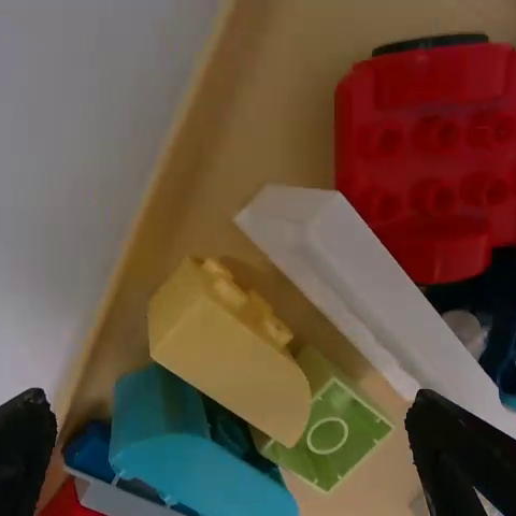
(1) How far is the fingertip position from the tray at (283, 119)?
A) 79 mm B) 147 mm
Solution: A) 79 mm
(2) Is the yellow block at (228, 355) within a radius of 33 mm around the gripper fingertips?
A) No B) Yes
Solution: B) Yes
